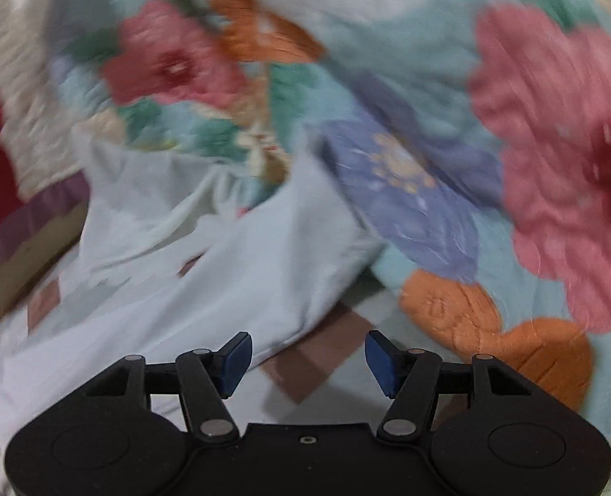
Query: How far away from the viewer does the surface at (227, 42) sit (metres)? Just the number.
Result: 0.261
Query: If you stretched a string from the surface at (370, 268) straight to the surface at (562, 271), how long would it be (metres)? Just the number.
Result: 0.120
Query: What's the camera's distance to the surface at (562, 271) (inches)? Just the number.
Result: 4.2
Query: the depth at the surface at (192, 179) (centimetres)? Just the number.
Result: 29.0
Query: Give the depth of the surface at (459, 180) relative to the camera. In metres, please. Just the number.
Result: 0.148
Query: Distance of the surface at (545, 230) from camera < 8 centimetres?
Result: nope
